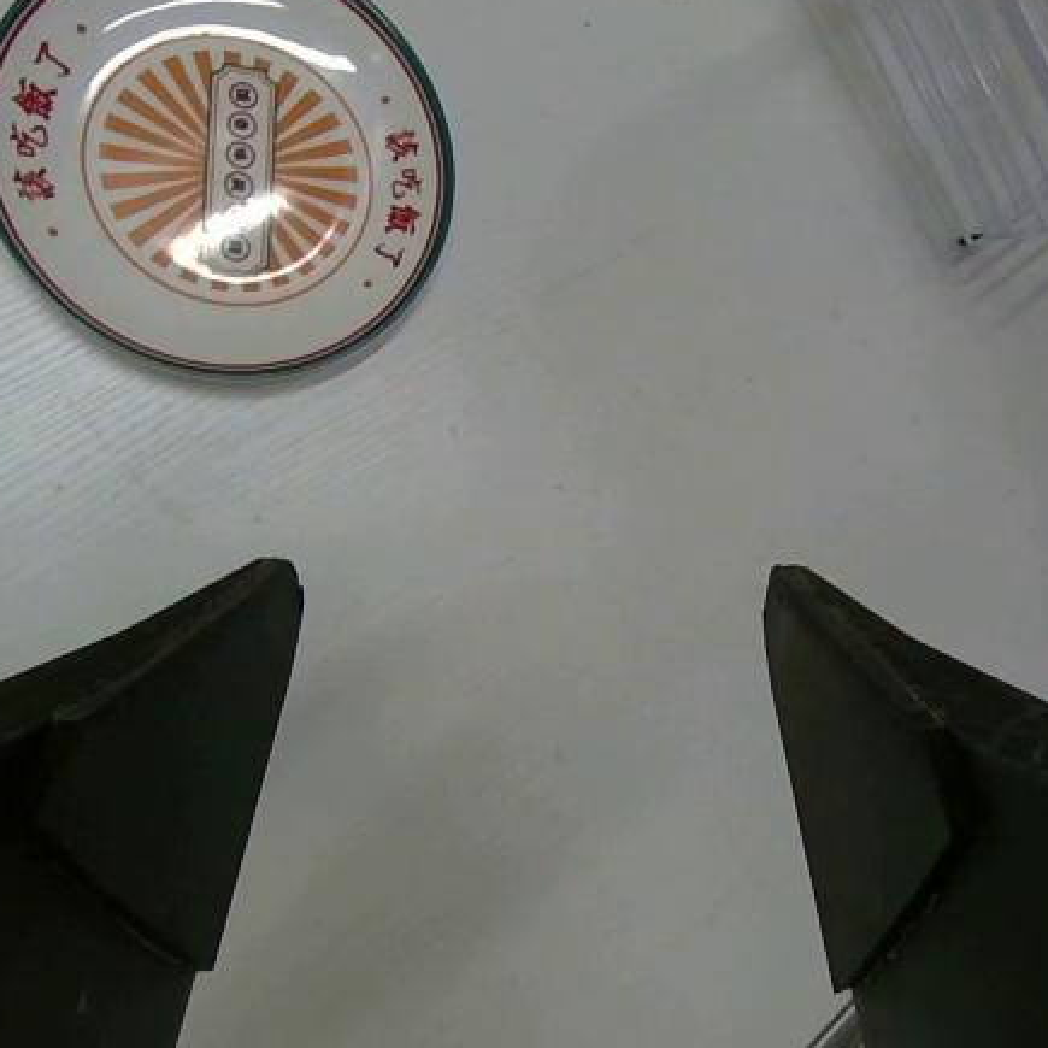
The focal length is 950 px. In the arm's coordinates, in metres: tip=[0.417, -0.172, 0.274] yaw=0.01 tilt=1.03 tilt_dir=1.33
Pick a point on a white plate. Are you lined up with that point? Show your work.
White plate: pixel (210, 138)
Going straight down, the gripper lands at: (304, 575)
Error right in the picture ~ -0.044 m
Error up in the picture ~ 0.176 m
Picture right, in the arm's axes = (cos(yaw), sin(yaw)) = (cos(0.01), sin(0.01)) = (1.000, 0.010)
Picture up, in the arm's axes = (-sin(yaw), cos(yaw)) = (-0.010, 1.000)
Move = error right * picture right + error up * picture up = -0.044 * (1.000, 0.010) + 0.176 * (-0.010, 1.000) = (-0.046, 0.176) m
Target = tip + move = (0.417, -0.172) + (-0.046, 0.176) = (0.371, 0.004) m
Length of the move = sqrt((-0.046)**2 + 0.176**2) = 0.182 m
Lined up (within 0.02 m)? 0.182 >= 0.02, so no
